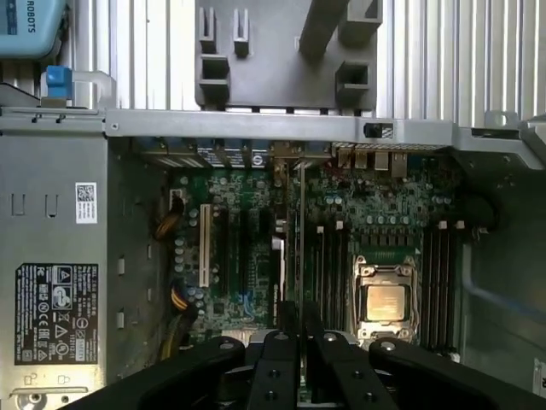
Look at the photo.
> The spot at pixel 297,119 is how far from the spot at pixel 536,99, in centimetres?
37.0 cm
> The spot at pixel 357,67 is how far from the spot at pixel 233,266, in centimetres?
24.8 cm
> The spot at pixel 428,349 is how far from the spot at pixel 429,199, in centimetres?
17.0 cm
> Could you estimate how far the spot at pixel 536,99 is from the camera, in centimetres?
40.6 cm
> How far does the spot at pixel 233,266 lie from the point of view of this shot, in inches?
14.3 in
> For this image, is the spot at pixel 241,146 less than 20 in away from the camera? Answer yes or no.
yes
